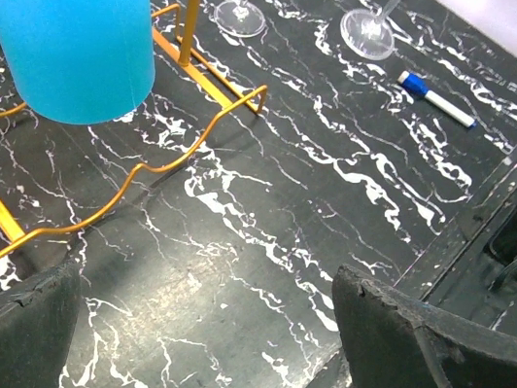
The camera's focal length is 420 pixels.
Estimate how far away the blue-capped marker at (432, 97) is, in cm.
53.2
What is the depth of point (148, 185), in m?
0.418
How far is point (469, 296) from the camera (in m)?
0.423
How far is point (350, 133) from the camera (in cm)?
49.2
